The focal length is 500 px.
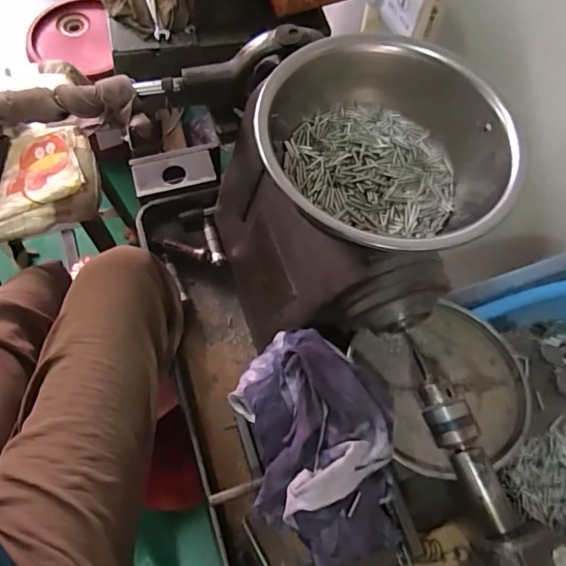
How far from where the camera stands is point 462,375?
0.481 metres

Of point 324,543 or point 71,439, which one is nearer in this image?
point 324,543

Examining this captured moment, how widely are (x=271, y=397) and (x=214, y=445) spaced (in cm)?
22.0

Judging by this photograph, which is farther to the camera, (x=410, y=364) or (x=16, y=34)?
(x=16, y=34)

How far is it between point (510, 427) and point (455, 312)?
104mm

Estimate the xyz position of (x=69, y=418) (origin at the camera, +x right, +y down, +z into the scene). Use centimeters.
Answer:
(-18.4, 11.6, 41.8)

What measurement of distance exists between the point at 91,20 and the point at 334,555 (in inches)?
55.69

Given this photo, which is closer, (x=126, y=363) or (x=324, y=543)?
(x=324, y=543)

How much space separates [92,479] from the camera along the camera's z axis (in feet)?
1.323

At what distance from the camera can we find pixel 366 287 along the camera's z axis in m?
0.391

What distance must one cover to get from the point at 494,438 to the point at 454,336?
91 mm

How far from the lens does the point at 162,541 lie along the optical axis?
3.649 feet

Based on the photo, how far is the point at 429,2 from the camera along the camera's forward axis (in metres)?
0.537

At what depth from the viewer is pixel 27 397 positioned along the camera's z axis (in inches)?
17.94

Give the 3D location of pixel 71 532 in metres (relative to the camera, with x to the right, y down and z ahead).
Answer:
(-0.165, 0.191, 0.381)

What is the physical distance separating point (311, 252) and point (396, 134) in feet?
0.391

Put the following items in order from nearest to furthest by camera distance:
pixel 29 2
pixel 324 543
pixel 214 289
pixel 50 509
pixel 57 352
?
1. pixel 324 543
2. pixel 50 509
3. pixel 57 352
4. pixel 214 289
5. pixel 29 2

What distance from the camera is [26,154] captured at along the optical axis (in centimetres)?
69.1

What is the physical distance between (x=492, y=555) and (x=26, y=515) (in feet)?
1.088

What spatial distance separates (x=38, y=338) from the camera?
1.976 feet

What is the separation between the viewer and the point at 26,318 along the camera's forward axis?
1.973 ft

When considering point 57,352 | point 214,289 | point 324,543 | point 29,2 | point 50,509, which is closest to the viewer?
point 324,543

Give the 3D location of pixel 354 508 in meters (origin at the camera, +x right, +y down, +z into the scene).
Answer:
(0.044, 0.149, 0.355)
